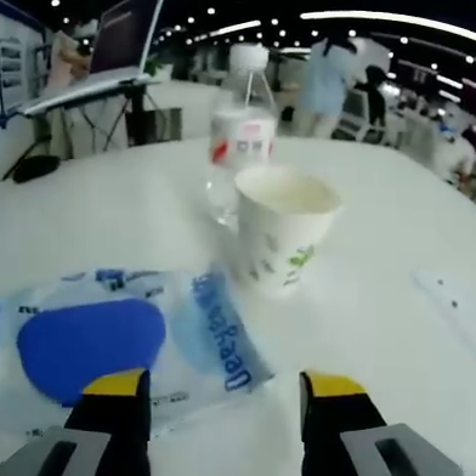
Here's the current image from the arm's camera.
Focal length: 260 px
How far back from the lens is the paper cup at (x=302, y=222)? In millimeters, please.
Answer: It's 144 millimeters away.
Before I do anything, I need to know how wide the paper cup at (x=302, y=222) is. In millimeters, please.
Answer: Around 56 millimeters across.
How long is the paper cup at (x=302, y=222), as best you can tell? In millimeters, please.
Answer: Best guess, 92 millimeters.
